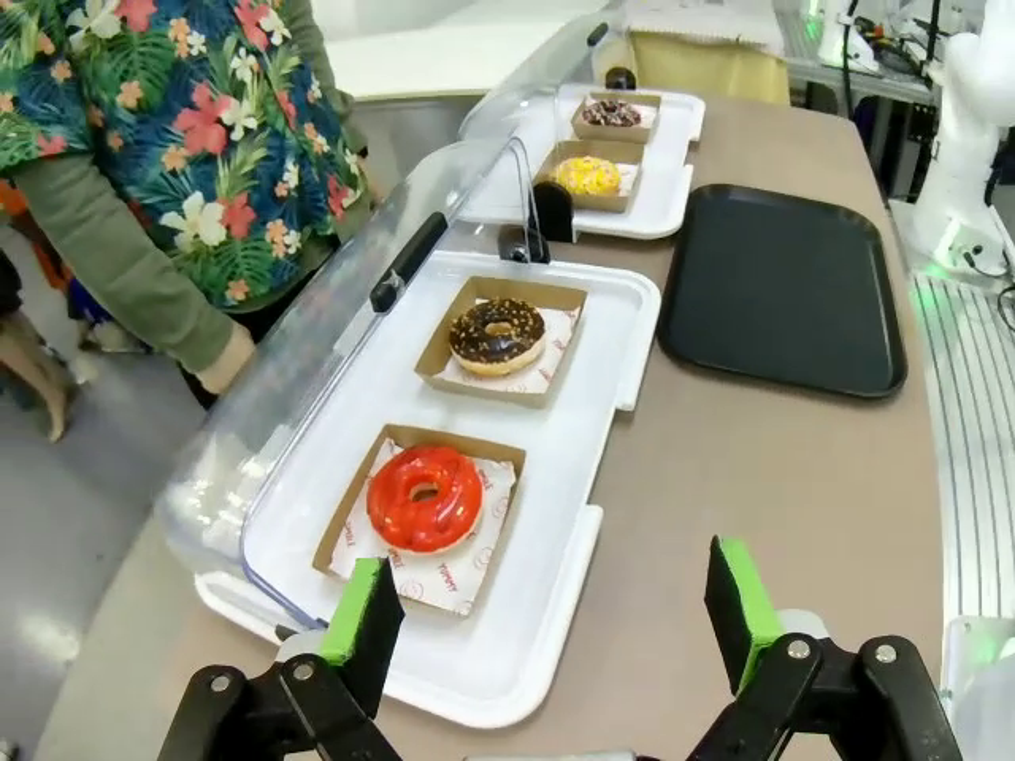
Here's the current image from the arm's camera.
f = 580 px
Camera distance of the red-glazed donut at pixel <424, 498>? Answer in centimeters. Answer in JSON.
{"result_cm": 43.6}
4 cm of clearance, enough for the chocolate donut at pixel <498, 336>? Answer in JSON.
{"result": false}
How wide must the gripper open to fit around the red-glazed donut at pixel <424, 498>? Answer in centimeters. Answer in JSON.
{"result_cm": 9.0}
